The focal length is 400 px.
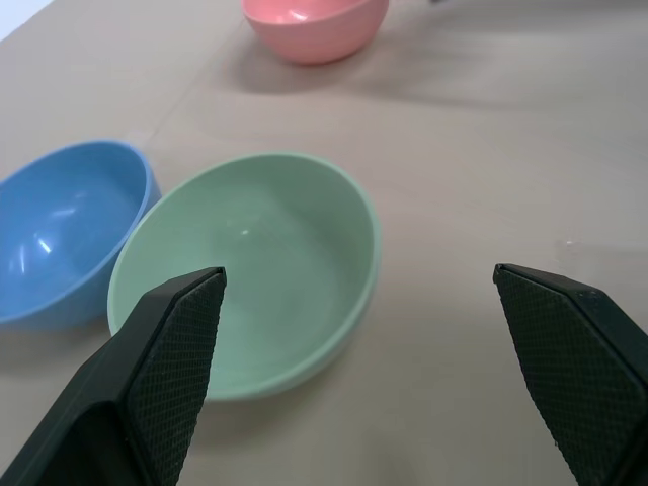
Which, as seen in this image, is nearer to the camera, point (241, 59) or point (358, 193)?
point (358, 193)

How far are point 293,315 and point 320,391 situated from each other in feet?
0.150

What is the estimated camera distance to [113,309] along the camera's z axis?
0.181 m

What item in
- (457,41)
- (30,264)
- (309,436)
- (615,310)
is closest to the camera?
(615,310)

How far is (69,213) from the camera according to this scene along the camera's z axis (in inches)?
11.18

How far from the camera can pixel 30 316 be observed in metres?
0.199

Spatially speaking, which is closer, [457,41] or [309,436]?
[309,436]

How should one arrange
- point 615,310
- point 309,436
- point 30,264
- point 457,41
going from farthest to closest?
point 457,41 > point 30,264 > point 309,436 > point 615,310

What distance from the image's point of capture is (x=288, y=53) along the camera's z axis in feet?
1.106

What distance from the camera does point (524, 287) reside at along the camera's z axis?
0.088 meters

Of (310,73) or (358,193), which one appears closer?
(358,193)

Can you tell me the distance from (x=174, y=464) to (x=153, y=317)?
26 mm

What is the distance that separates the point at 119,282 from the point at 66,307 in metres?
0.040

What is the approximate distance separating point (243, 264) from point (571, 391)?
0.200 metres

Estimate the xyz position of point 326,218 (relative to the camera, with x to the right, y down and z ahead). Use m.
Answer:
(0.001, -0.015, 0.224)

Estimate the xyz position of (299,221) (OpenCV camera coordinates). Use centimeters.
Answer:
(-1.5, -1.4, 23.9)

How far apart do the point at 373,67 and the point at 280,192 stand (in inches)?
6.62

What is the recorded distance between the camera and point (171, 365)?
68mm

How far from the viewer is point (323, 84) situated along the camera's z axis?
33.7 cm

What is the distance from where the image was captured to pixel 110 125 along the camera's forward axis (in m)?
0.382

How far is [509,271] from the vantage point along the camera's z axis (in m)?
0.095

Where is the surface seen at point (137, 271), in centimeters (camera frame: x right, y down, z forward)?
(-9.6, 1.4, 20.4)
